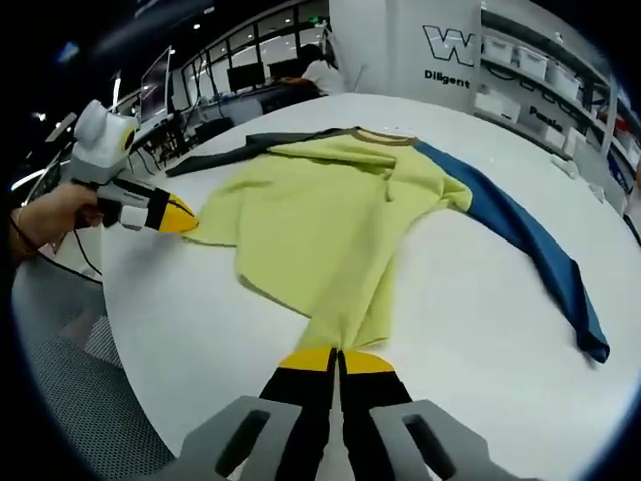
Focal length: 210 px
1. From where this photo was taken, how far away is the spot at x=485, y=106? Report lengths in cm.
113.5 centimetres or so.
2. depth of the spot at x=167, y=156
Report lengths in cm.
I'd estimate 285.1 centimetres.
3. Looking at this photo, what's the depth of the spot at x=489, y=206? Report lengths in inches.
The spot at x=489, y=206 sits about 7.9 inches away.
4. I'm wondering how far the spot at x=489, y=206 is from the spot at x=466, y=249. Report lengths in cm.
Approximately 8.9 centimetres.
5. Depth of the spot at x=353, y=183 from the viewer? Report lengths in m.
I'd estimate 0.237 metres.
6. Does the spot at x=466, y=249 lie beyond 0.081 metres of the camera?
yes
